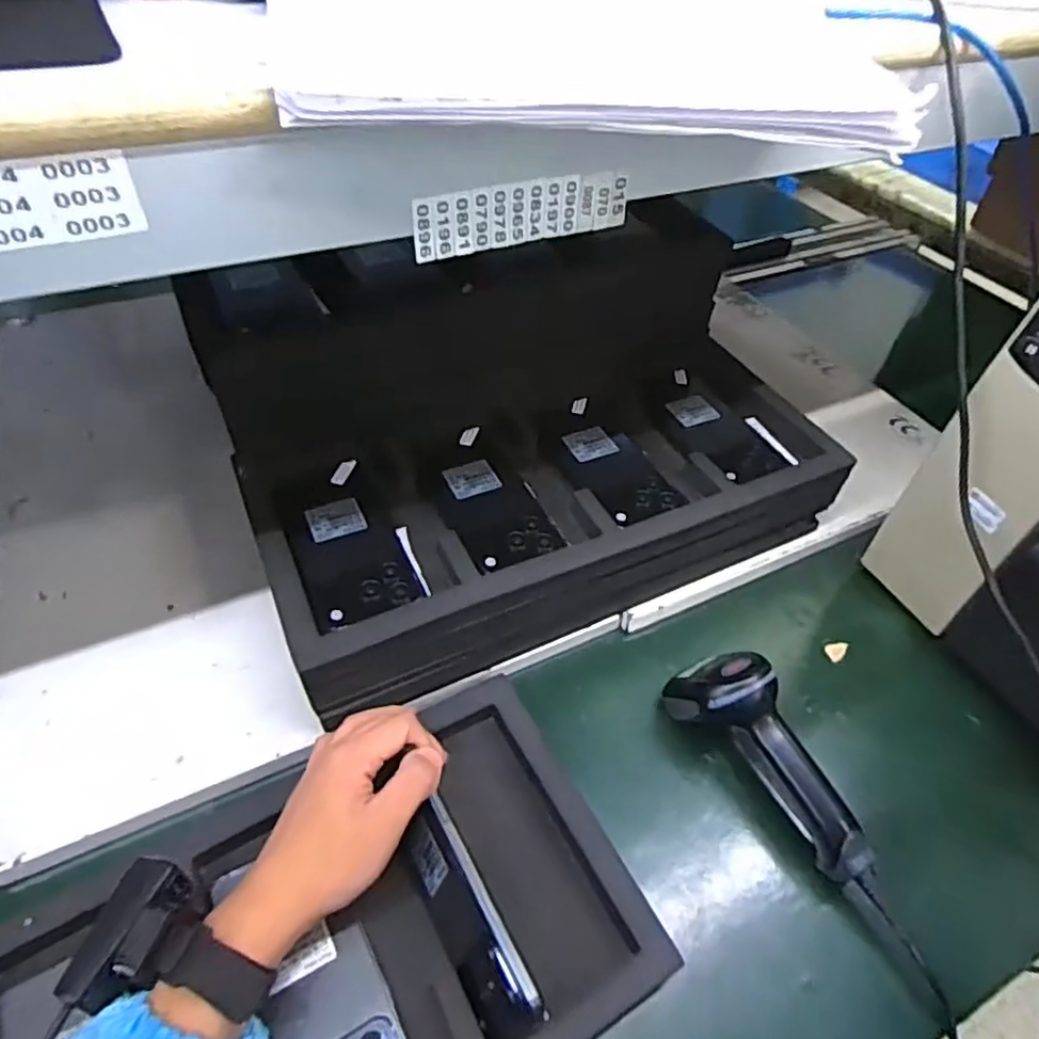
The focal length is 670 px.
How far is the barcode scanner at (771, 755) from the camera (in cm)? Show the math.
Opposite edges: (681, 671), (873, 865)
Actual span ≈ 19.8 cm
Span in the image = √((873 − 681)² + (865 − 671)²) = 273 px
Distance = focal length × actual span ÷ span in the image = 670 × 19.8 ÷ 273 = 48.6 cm
